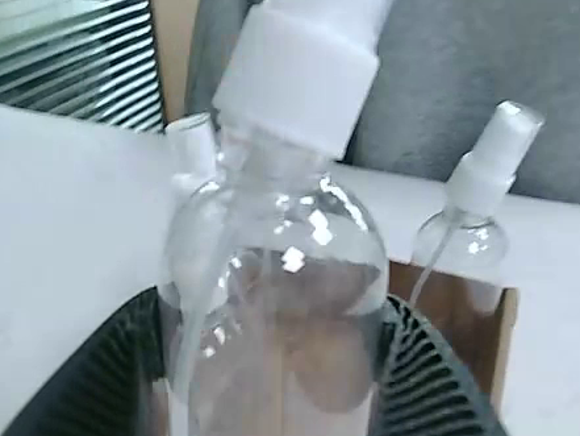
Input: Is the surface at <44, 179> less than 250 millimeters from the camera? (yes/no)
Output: no
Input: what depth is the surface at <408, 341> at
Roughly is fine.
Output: 110 millimeters
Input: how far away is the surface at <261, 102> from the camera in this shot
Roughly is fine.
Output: 88 millimeters
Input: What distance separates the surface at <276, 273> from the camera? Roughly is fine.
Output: 101 millimeters
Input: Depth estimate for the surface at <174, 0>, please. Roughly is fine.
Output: 1146 millimeters
